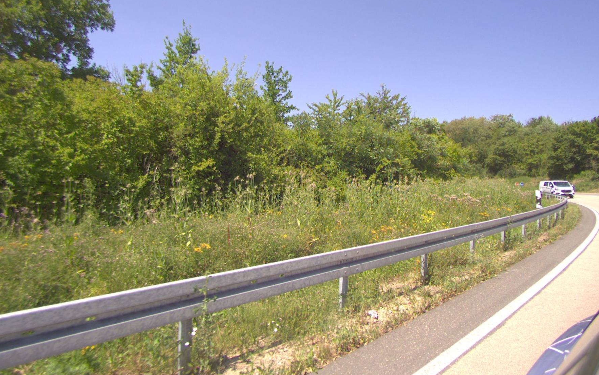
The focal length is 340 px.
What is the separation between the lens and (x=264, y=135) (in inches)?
567

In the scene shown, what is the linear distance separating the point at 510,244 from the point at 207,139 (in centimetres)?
968

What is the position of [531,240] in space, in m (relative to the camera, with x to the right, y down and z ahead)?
(5.50, 1.21, 8.22)

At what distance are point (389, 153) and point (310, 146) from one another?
13.8 feet

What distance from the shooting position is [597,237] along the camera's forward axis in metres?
9.63

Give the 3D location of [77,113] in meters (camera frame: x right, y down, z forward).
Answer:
(-5.89, -1.88, 8.70)

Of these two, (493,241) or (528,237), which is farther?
(528,237)

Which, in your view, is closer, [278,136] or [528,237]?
[528,237]

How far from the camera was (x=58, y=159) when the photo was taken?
870cm

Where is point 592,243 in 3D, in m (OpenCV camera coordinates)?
(7.19, 1.32, 8.57)

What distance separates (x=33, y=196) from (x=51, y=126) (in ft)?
6.43

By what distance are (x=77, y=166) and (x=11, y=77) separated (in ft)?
8.67

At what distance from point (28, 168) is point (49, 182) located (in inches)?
24.2

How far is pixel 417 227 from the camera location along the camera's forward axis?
31.3 ft

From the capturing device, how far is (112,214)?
9.21 m

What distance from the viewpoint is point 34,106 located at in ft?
28.7

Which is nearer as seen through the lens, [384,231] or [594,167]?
[384,231]

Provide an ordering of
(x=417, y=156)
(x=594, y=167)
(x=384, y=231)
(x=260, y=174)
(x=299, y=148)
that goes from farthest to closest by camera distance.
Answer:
(x=594, y=167), (x=417, y=156), (x=299, y=148), (x=260, y=174), (x=384, y=231)

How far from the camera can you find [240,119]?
46.3 feet

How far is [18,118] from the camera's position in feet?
27.4

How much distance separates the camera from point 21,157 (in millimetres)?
8388

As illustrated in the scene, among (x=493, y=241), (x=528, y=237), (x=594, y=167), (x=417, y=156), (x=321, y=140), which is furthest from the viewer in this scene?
(x=594, y=167)

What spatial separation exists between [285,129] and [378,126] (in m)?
5.04
